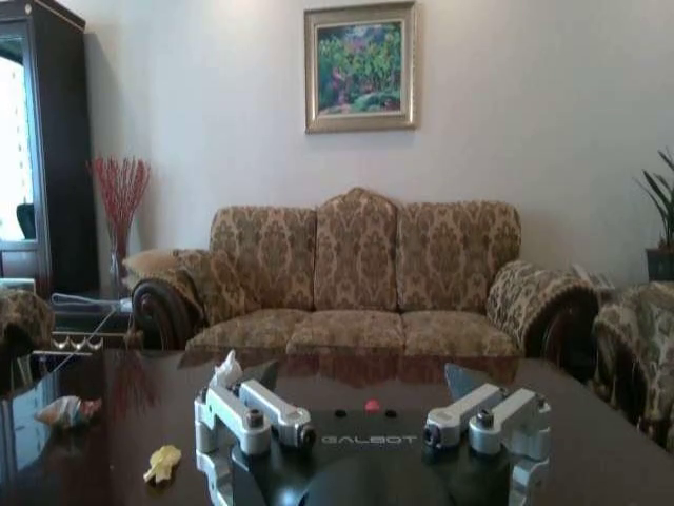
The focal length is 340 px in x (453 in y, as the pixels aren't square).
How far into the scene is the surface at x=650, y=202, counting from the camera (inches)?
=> 86 in, roughly.
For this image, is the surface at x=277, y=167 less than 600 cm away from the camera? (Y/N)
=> Y
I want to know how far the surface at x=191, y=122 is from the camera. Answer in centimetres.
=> The depth is 261 cm.
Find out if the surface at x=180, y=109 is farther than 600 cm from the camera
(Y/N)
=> N
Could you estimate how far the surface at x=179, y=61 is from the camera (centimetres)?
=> Estimated at 260 cm.
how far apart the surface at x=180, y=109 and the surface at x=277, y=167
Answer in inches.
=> Around 33 in.
